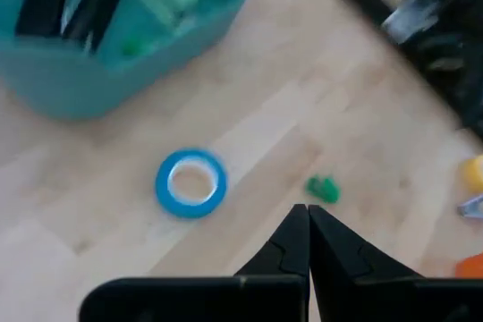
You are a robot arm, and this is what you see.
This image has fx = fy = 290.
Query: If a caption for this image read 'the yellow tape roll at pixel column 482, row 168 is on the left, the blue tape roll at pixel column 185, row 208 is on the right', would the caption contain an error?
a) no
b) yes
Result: b)
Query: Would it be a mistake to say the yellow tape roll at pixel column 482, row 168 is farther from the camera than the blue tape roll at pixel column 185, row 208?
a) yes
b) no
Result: b)
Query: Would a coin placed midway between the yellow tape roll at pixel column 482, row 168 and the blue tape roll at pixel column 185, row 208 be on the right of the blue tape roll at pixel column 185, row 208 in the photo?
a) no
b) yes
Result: b)
